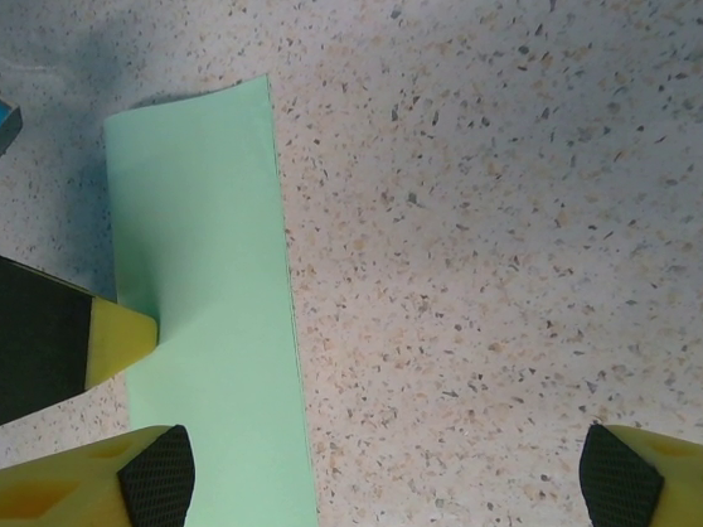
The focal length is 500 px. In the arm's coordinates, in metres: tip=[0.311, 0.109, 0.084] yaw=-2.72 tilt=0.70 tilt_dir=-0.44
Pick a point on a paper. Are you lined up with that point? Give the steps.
Paper: pixel (193, 168)
Spot straight below the gripper: (498, 382)
Offset right in the image: about -0.140 m
Offset up in the image: about 0.088 m
Image right, in the arm's axes = (cos(yaw), sin(yaw)) = (cos(-2.72), sin(-2.72)) = (-0.912, -0.409)
Image up, in the arm's axes = (-sin(yaw), cos(yaw)) = (0.409, -0.912)
Move = offset right * image right + offset up * image up = -0.140 * (-0.912, -0.409) + 0.088 * (0.409, -0.912) = (0.164, -0.023) m
Goal = tip + move = (0.311, 0.109) + (0.164, -0.023) = (0.475, 0.086) m
Length of the move = sqrt(0.164^2 + (-0.023)^2) = 0.166 m
Lined up (within 0.02 m)? 0.166 >= 0.02, so no
